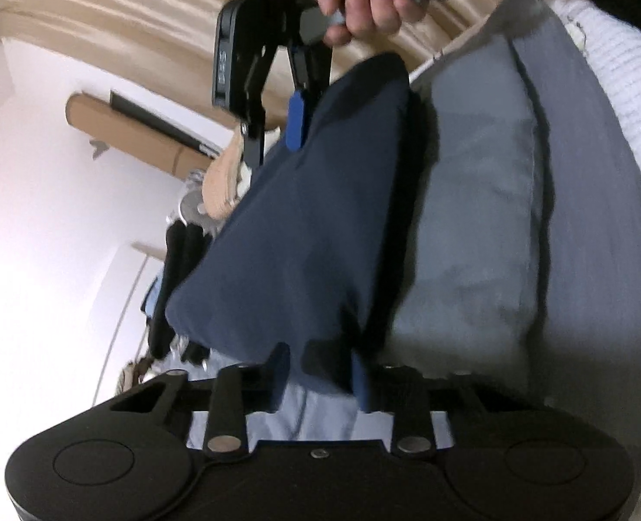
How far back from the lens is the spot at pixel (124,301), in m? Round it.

approx. 1.54 meters

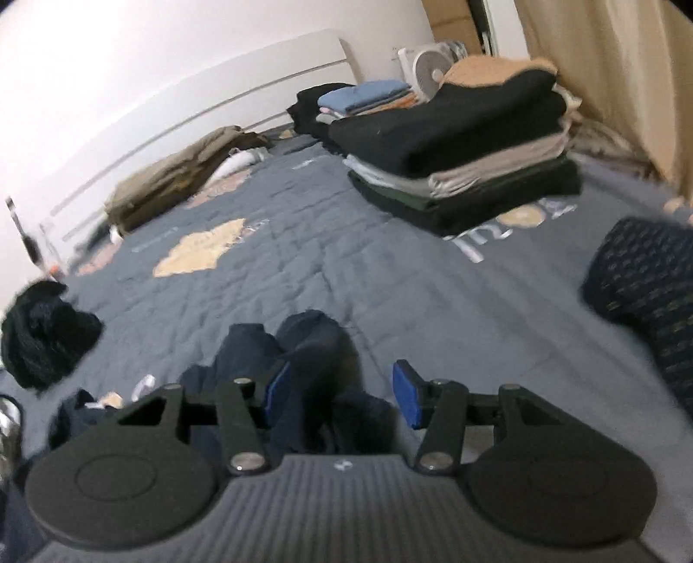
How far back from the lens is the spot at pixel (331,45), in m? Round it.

approx. 1.16 meters

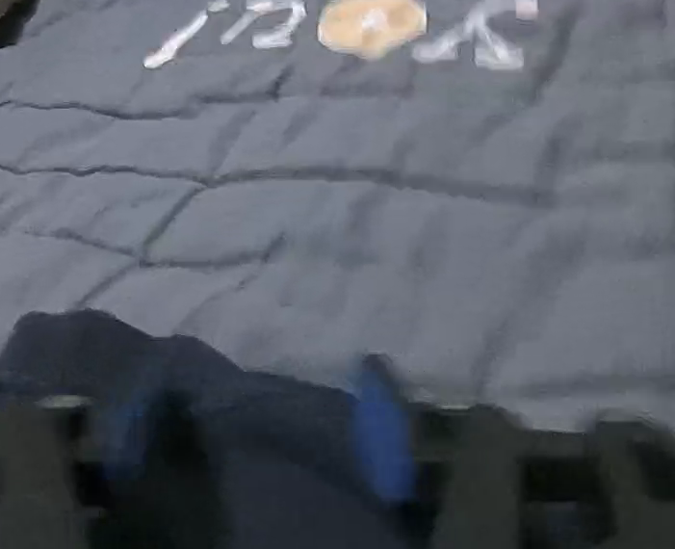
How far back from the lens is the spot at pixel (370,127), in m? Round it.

approx. 0.29 meters

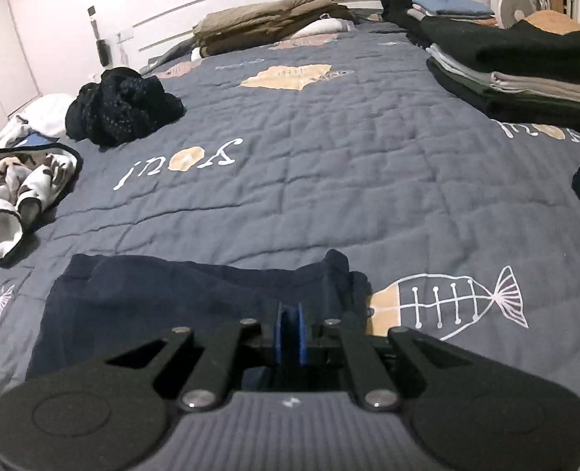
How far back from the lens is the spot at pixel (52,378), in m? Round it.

approx. 0.05 meters

